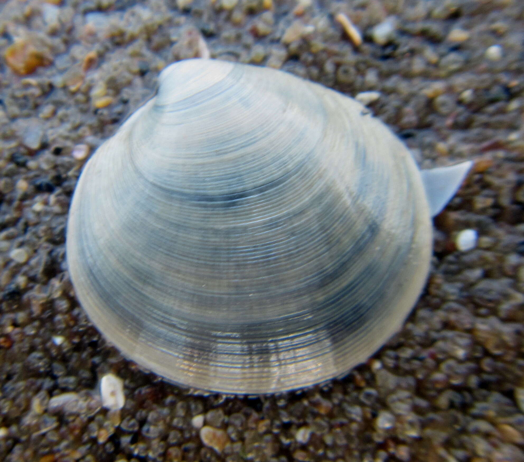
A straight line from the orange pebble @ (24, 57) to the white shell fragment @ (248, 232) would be 3 centimeters long.
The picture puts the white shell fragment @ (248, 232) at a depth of 3 centimeters.
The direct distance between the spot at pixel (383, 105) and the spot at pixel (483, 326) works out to 2 centimeters.
